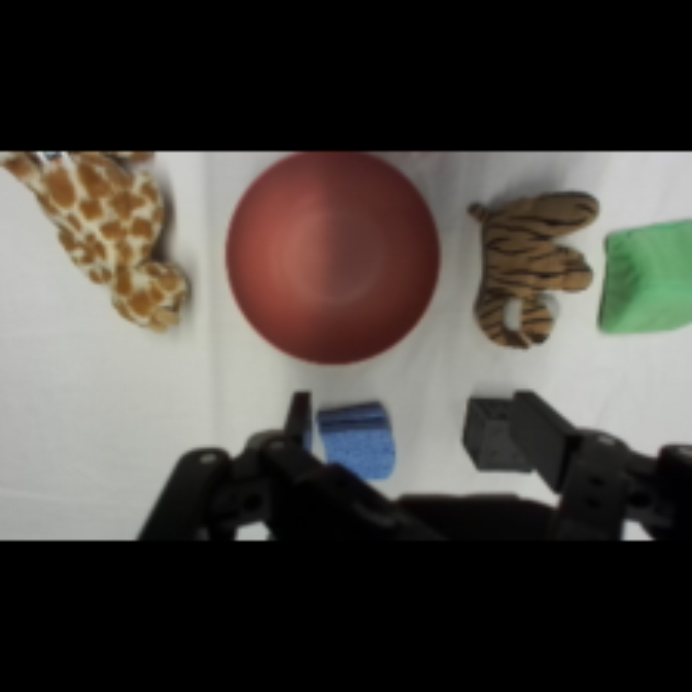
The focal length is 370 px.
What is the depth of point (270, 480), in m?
0.10
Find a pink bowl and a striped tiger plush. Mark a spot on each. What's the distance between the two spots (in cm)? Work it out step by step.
Pink bowl: at (335, 257), depth ≈ 36.4 cm
Striped tiger plush: at (523, 261), depth ≈ 31.1 cm
Offset across the image ≈ 15.9 cm
Depth offset = 36.4 - 31.1 = 5.3 cm
Distance = sqrt(offset across the image^2 + depth offset^2) = sqrt(15.9^2 + 5.3^2) = 16.8 cm
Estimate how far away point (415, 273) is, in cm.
33.6
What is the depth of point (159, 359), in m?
0.40
